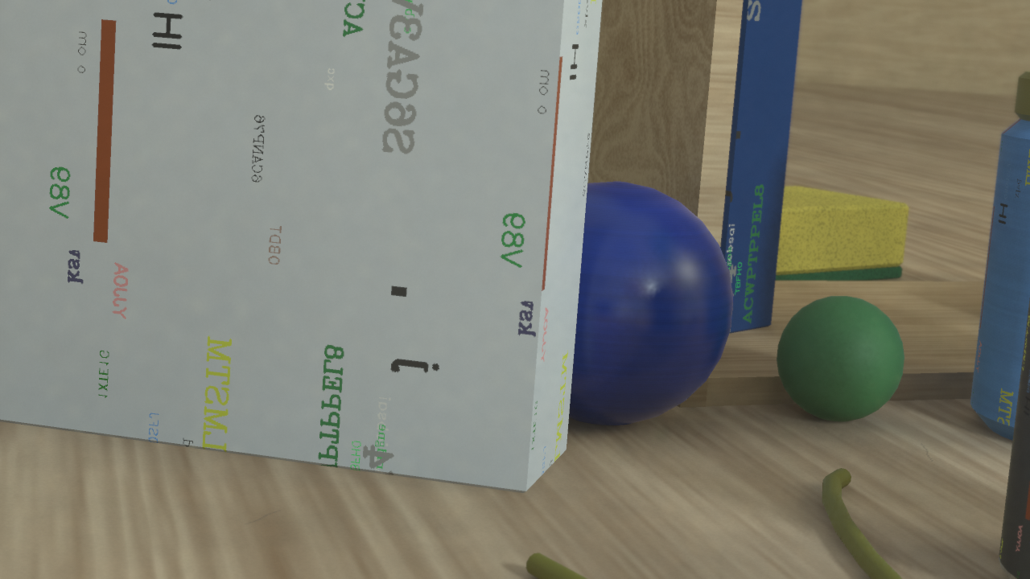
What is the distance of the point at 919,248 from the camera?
1.05m

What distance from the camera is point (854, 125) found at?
2.27m

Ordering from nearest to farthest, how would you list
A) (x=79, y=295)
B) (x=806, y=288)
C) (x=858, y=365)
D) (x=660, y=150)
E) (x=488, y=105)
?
(x=488, y=105) → (x=79, y=295) → (x=858, y=365) → (x=660, y=150) → (x=806, y=288)

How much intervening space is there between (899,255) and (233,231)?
0.51 meters

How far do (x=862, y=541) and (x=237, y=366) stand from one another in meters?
0.17

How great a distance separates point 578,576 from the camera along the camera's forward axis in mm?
387

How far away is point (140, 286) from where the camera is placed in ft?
1.59

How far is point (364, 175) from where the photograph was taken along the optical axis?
18.37 inches

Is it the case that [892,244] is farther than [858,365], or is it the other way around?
[892,244]

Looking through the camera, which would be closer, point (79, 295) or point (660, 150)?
point (79, 295)

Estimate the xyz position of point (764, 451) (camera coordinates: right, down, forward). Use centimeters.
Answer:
(7.3, 4.7, 53.3)

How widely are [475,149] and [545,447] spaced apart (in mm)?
83

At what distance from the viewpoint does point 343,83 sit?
0.47 meters

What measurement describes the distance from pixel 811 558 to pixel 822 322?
0.15 m

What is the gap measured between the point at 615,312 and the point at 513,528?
0.315 feet

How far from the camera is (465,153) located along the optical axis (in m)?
0.46

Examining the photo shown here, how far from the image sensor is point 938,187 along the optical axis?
1.47 m

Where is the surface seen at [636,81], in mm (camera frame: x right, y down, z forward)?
(41, -69, 611)

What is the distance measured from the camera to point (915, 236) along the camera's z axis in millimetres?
1111

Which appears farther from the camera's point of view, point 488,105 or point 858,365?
point 858,365

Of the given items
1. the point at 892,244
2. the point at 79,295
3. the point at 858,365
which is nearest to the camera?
the point at 79,295

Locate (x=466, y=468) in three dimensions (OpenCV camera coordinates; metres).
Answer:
(-0.013, 0.046, 0.471)

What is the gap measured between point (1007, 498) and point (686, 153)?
19.4cm
